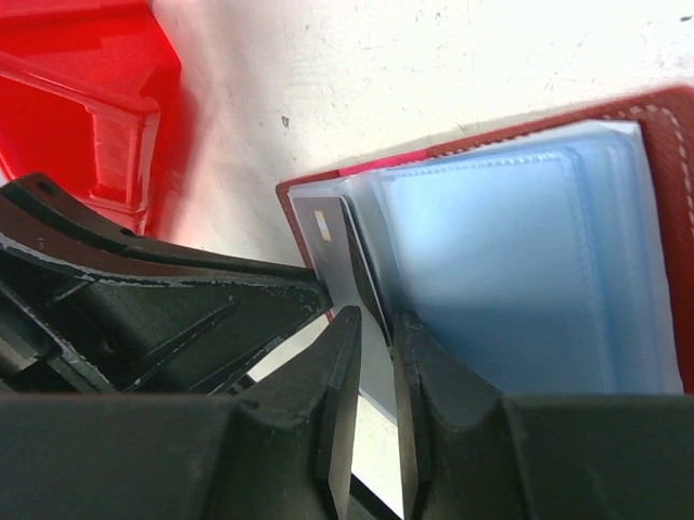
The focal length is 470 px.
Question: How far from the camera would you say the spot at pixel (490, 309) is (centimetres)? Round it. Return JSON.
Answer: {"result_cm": 12}

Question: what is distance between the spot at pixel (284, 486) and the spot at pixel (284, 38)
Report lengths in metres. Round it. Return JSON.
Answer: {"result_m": 0.14}

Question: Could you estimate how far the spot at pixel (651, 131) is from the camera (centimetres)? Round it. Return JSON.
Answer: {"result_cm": 8}

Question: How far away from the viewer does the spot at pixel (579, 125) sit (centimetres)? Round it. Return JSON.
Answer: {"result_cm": 9}

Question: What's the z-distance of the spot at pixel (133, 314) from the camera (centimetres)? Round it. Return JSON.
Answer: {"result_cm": 17}

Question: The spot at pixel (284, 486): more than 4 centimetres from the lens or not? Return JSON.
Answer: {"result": true}

